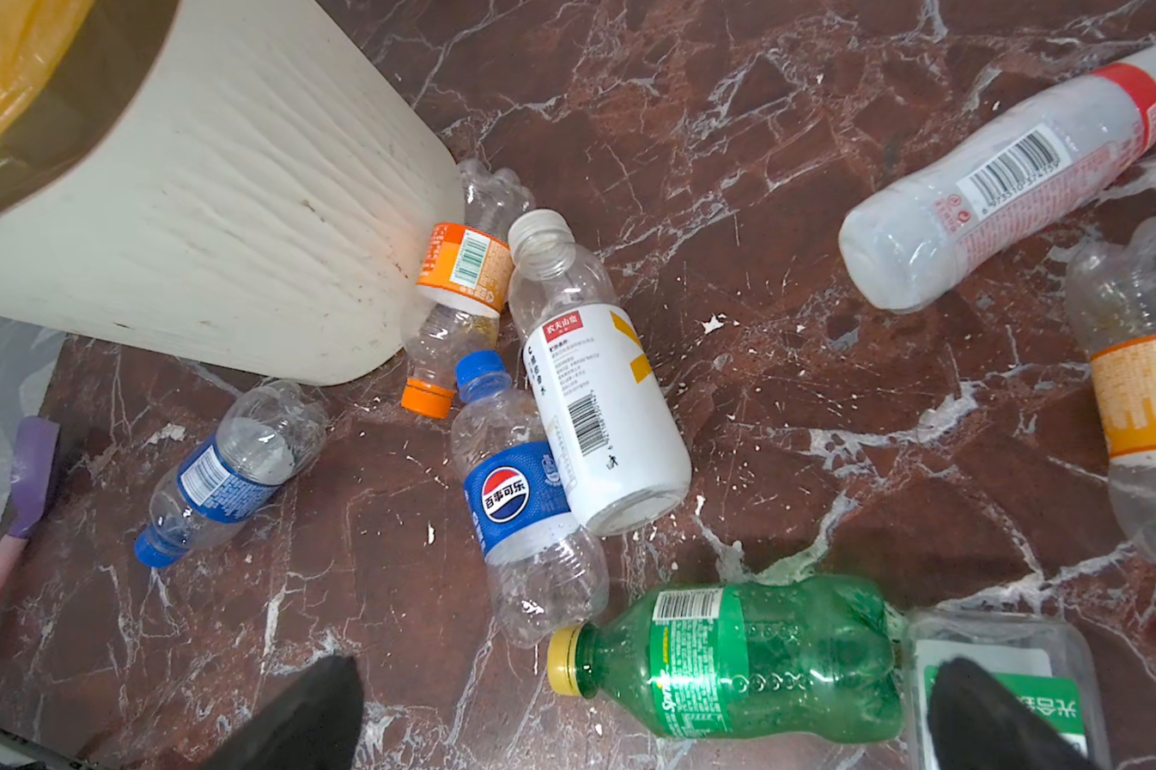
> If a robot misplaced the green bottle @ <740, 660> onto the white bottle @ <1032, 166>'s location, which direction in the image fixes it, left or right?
left
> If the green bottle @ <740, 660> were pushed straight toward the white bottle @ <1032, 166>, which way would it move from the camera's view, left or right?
right
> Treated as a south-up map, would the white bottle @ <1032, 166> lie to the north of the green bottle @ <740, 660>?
no
